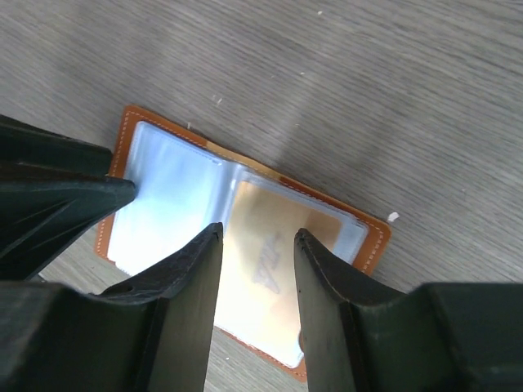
Input: Quick check: fingertips to the card holder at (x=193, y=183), along the approach axis, how far? Roughly is fine.
Output: approximately 3 cm
Input: Are you pointing at the card holder closely enough that the miss is under 1 cm?
Output: no
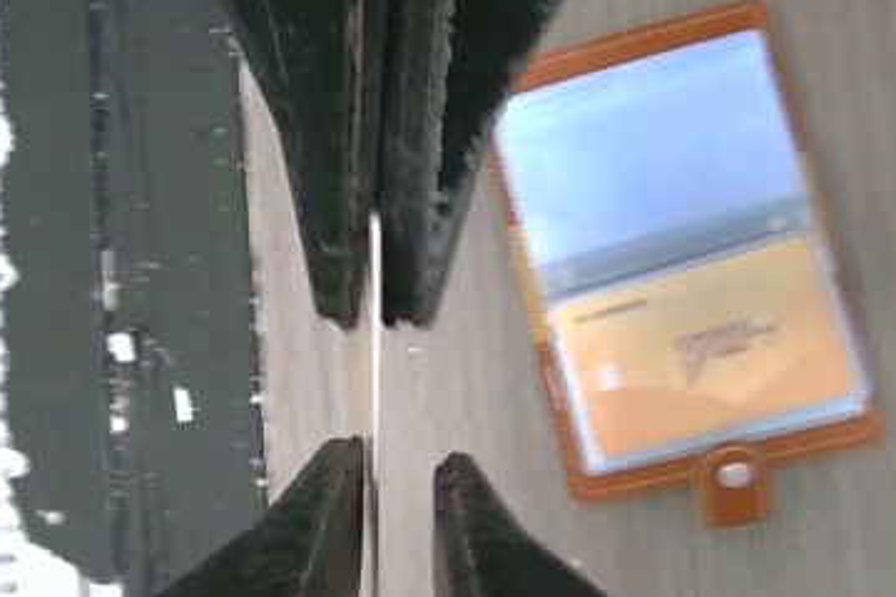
Input: Quick check: fingertips to the tan credit card at (x=710, y=349), along the approach axis, how far? Roughly is fine.
Output: approximately 13 cm
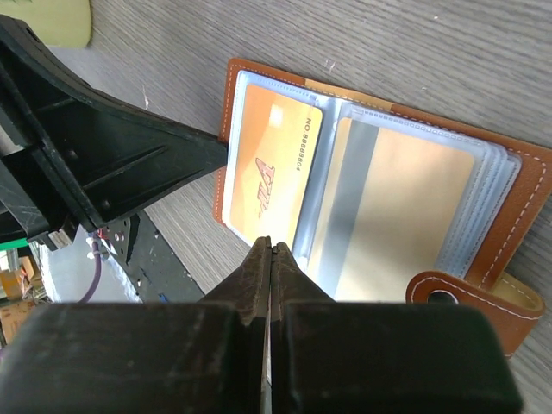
Input: Quick check: fingertips to the tan credit card at (x=280, y=125), along the approach axis, how far? Roughly is fine.
Output: approximately 5 cm
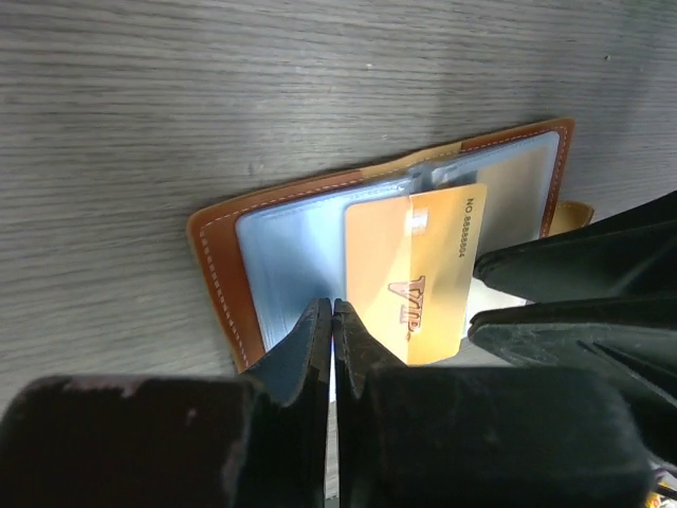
Input: Quick check: fingertips to the tan credit card, along the approach axis, how far? Roughly is fine.
Output: approximately 2 cm
